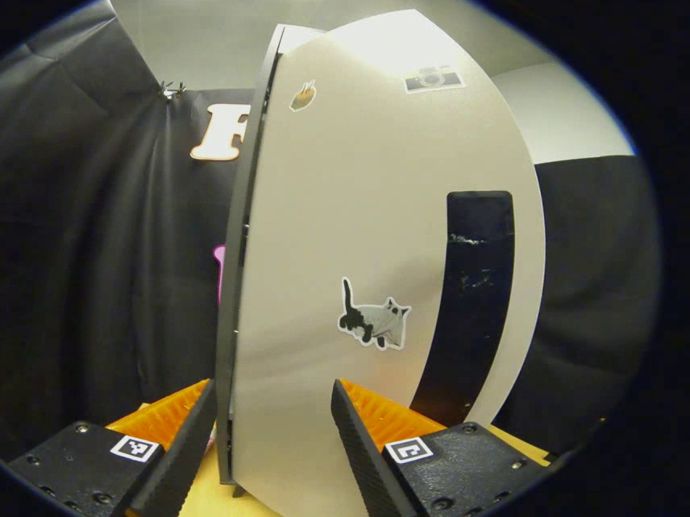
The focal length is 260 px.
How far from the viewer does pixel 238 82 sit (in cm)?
71.5

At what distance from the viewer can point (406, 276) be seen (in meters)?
0.14

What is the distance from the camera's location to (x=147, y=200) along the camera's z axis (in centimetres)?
52.9

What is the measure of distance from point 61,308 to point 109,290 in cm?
14.9

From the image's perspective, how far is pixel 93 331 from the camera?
14.12 inches

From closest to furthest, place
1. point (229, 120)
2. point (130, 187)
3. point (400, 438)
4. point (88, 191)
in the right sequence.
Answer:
point (400, 438)
point (88, 191)
point (130, 187)
point (229, 120)

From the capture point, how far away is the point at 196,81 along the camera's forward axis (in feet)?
2.10

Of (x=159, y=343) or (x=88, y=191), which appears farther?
(x=159, y=343)

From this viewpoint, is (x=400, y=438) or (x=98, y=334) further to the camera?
(x=98, y=334)

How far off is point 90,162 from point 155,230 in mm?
291

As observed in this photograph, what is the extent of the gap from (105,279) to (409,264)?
644 millimetres

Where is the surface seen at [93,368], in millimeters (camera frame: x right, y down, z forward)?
(-581, 308, 334)

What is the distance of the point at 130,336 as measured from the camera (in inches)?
18.36

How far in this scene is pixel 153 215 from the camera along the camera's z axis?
1.785 feet

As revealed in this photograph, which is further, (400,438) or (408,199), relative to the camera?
(408,199)

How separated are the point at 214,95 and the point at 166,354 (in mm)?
980

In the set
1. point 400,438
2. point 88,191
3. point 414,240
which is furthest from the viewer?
point 88,191

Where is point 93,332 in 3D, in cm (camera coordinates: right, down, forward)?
(-56.9, 19.7, 35.6)

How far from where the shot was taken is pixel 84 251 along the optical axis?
34.8 cm

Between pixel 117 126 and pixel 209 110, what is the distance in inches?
12.47

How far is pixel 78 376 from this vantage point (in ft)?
0.93

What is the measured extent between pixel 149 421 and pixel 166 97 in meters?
1.02

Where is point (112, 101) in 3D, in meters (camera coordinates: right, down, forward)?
(-0.516, -0.470, 0.313)
